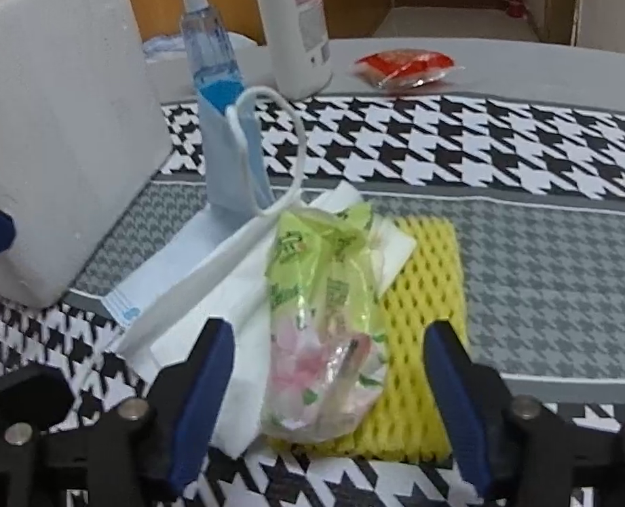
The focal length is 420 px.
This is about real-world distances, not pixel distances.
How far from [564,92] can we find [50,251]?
395mm

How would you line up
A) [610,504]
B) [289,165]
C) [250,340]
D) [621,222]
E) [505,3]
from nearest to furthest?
[610,504] → [250,340] → [621,222] → [289,165] → [505,3]

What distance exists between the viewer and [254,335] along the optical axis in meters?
0.159

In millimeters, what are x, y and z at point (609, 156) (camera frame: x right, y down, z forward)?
(197, -61, 219)

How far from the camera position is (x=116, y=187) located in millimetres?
253

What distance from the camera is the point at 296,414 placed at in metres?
0.112

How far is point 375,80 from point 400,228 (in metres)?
0.192

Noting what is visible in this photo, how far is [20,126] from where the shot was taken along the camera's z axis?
17.1 centimetres

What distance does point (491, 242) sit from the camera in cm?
19.0

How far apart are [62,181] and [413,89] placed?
0.892ft

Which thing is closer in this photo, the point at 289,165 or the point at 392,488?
the point at 392,488

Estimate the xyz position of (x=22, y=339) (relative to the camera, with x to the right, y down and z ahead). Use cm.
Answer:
(-17.0, 5.4, 19.7)

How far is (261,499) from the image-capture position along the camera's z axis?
127mm

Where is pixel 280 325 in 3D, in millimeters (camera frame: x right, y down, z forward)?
(-9, 21, 121)

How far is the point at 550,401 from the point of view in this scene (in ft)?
0.426

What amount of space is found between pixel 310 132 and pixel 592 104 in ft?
0.770

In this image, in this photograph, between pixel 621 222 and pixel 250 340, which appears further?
pixel 621 222

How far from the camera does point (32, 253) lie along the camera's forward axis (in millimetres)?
190

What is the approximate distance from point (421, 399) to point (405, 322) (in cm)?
3.3

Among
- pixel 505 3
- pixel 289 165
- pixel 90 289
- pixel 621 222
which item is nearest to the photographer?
pixel 621 222

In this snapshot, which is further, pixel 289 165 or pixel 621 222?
pixel 289 165

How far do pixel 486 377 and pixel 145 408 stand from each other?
7.6cm

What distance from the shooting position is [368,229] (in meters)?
0.164
